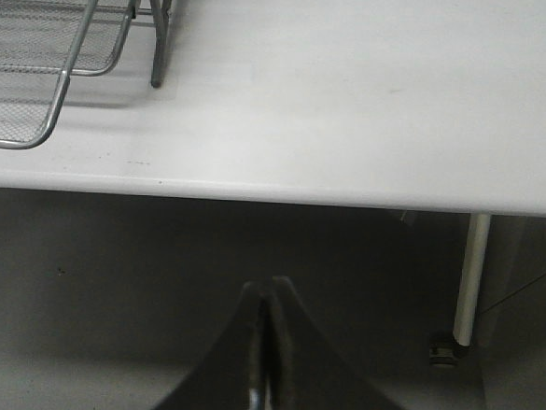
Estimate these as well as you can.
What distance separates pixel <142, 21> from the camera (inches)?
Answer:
20.0 in
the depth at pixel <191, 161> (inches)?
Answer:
17.0 in
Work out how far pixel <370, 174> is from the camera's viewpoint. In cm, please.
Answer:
42.8 cm
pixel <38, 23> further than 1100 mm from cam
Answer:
no
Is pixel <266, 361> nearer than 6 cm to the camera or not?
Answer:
no
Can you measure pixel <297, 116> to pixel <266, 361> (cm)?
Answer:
38.9 cm
